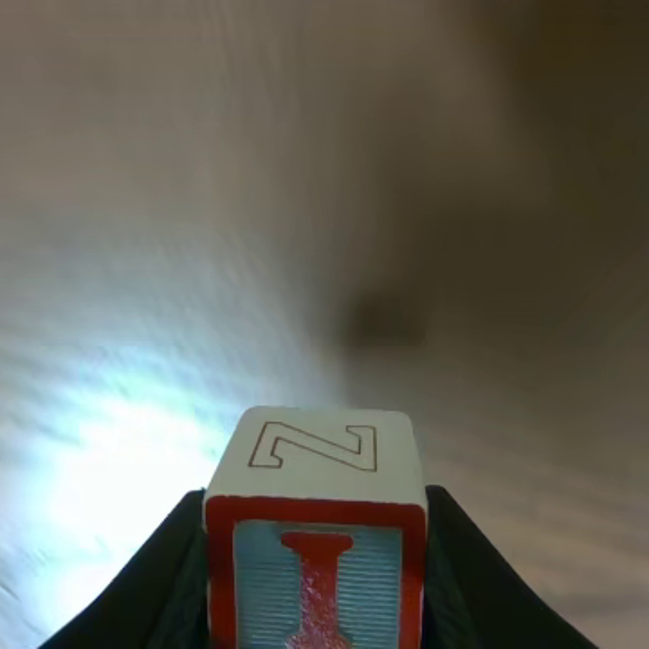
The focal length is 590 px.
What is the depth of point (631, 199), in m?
0.147
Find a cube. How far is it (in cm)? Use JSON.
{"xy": [316, 494], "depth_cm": 7.8}
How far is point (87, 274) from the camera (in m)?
0.154
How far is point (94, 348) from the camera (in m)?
0.156
